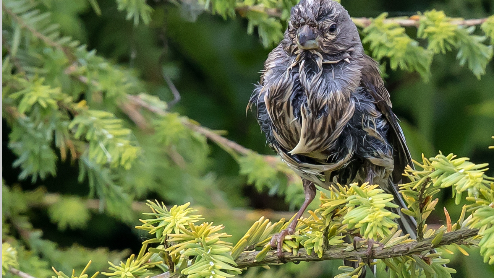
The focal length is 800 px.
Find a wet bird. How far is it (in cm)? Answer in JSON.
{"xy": [329, 108], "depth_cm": 37.1}
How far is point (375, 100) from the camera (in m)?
0.388
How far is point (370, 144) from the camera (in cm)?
38.4
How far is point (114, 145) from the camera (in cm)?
39.5
